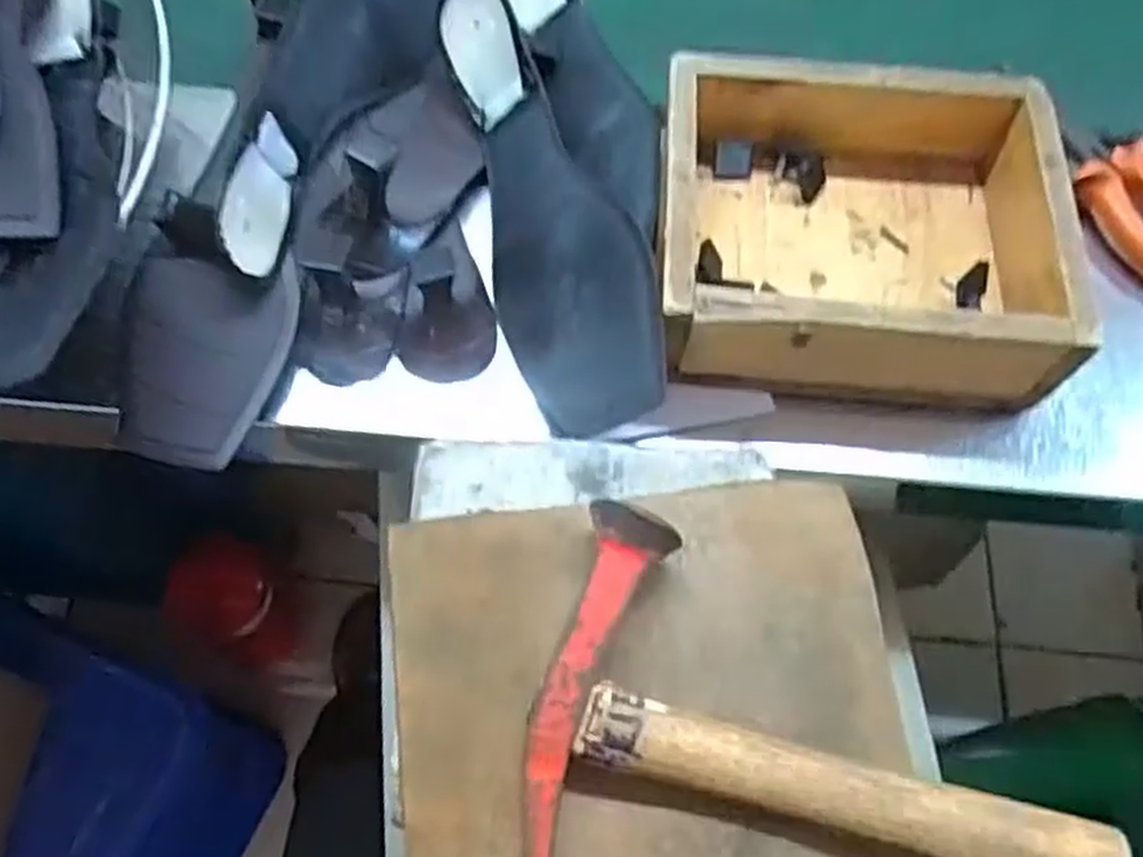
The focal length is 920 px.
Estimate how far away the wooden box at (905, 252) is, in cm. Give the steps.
Opposite edges: (661, 231), (1082, 231)
Actual span ≈ 19.7 cm
Apparent span = 1082 − 661 = 421 px
Depth = focal length × actual span / apparent span = 920 × 19.7 / 421 = 43.0 cm
